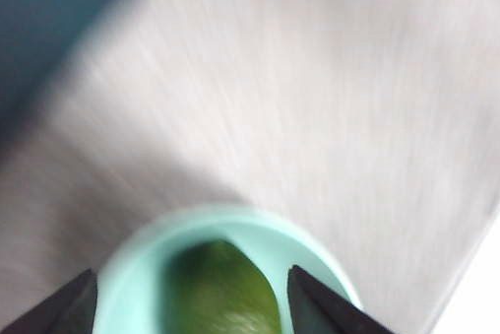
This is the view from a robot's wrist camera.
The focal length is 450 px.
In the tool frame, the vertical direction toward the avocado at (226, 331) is down.
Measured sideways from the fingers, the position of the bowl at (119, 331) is 36 millimeters to the left.
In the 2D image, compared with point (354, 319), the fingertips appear higher.
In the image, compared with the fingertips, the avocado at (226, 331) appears lower.
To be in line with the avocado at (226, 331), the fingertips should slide 13 millimeters to the right.
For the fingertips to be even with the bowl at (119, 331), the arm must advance 64 millimeters.
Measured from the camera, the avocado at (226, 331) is 186 millimeters away.
